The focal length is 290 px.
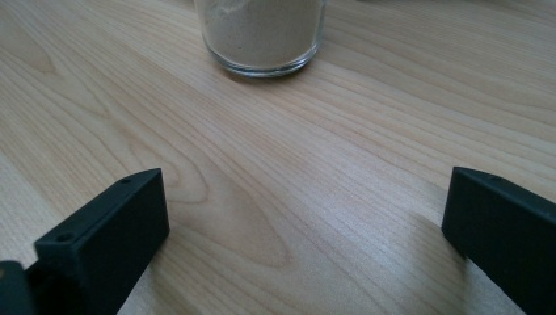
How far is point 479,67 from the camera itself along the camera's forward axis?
0.181 m

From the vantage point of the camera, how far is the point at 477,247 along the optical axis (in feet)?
0.256

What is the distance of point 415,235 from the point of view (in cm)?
11.7

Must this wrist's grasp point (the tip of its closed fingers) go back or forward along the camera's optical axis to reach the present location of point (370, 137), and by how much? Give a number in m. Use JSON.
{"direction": "forward", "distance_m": 0.034}

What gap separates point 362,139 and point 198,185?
8.3 cm

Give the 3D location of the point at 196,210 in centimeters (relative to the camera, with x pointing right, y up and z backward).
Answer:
(-3.4, -2.2, -11.9)

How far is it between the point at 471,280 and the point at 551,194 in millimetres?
64

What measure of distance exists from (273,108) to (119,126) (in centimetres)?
8.0

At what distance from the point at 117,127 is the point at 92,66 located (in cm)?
5.7

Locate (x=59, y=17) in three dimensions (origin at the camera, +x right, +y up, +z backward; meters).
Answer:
(-0.154, 0.099, -0.200)

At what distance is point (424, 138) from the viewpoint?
14.6cm

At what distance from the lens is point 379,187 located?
0.426 feet

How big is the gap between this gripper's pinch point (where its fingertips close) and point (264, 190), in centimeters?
2.3

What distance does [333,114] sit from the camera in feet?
0.507

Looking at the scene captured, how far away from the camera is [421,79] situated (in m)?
0.172

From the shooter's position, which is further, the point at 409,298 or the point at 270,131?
the point at 270,131

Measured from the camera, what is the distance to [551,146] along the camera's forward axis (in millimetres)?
142

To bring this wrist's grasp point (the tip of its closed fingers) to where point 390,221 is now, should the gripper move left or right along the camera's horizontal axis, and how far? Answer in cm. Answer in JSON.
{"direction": "right", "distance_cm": 3.9}

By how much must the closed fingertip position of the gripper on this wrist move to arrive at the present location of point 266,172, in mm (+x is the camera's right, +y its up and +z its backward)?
(-14, -1, -21)

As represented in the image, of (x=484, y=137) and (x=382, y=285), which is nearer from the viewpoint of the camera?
(x=382, y=285)

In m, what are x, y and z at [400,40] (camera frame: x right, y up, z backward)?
(0.085, 0.081, -0.196)

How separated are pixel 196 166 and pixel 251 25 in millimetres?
72

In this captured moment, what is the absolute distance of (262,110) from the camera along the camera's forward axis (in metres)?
0.155
